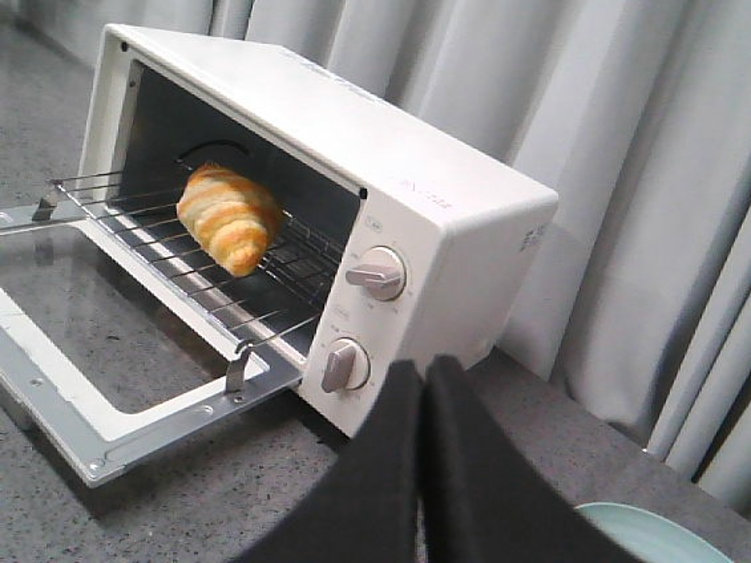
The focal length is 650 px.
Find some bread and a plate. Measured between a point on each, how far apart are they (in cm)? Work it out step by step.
Bread: pixel (229, 211), depth ≈ 51.7 cm
Plate: pixel (645, 533), depth ≈ 51.0 cm
Difference in the image plane ≈ 41.1 cm
Depth difference = 51.7 - 51.0 = 0.7 cm
Straight-line distance = sqrt(difference in the image plane^2 + depth difference^2) = sqrt(41.1^2 + 0.7^2) = 41.1 cm
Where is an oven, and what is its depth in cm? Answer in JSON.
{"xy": [400, 254], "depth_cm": 42.3}
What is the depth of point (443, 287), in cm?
44.2
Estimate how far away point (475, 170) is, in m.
0.537
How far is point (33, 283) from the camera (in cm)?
53.5
